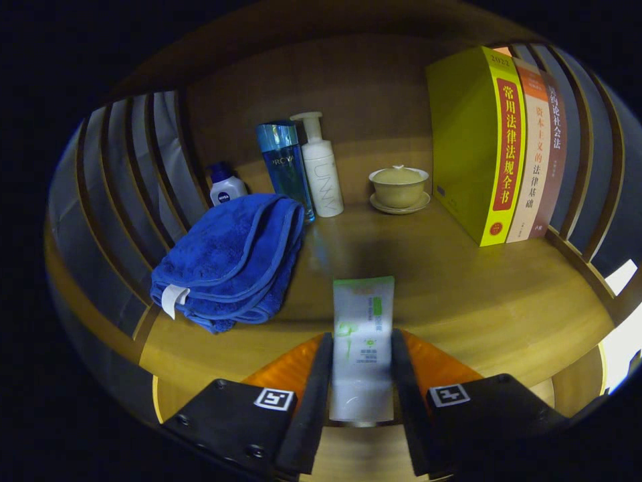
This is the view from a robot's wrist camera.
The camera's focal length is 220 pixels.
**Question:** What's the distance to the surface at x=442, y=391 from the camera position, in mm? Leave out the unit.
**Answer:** 52

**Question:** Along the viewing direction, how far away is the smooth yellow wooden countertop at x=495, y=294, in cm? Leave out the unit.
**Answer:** 14.3

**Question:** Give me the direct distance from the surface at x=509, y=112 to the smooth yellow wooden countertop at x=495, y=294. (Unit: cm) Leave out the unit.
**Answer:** 19.5

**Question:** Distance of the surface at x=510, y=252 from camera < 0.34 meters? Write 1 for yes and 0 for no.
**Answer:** 1

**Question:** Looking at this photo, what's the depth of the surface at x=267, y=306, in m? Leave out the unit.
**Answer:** 0.175

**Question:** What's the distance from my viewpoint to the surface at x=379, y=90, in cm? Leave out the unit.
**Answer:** 23.3

